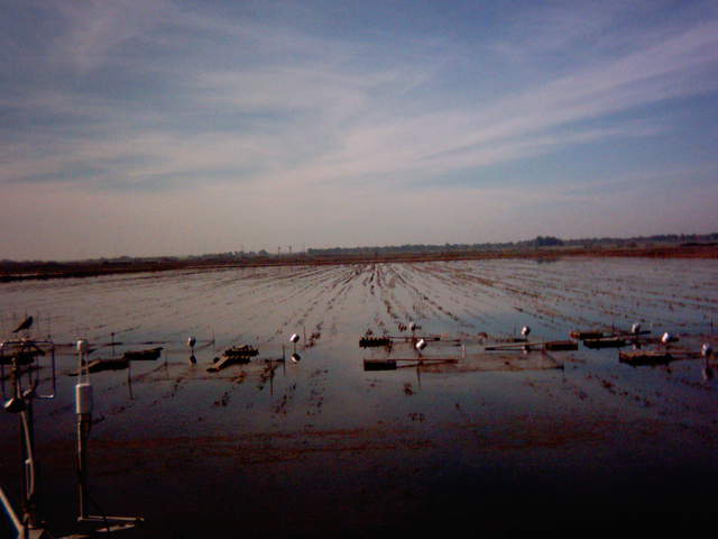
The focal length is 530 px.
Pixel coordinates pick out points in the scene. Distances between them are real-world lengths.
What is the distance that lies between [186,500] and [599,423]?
41.7ft

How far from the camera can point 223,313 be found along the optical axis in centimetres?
4522

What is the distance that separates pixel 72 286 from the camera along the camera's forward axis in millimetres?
78812

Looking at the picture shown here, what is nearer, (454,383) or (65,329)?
(454,383)

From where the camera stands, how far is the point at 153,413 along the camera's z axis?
19.3 m

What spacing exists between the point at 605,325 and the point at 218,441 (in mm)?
27911

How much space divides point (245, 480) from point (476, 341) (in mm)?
19142

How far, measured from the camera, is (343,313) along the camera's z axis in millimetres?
42938

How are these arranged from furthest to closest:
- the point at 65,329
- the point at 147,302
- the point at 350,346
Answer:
the point at 147,302 > the point at 65,329 > the point at 350,346

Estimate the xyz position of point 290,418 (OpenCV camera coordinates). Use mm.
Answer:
(-2392, 5155, 18281)

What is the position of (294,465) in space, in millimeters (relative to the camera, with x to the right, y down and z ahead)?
(-1788, 5425, 14609)

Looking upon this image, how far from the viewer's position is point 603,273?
78.6 m

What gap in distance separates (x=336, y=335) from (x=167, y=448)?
1835 cm

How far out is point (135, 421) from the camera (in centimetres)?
1853

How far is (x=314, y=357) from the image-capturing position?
27.5 meters

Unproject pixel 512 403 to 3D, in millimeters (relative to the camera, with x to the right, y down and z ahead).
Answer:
(5573, 4879, 19188)

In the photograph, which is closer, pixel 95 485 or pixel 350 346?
pixel 95 485

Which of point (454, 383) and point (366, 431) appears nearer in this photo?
point (366, 431)

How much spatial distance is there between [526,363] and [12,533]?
68.0ft

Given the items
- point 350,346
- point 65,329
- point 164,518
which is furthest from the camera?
point 65,329

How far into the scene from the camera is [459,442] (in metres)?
15.7

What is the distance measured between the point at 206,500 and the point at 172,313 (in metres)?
35.6

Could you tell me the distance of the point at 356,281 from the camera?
7712 centimetres
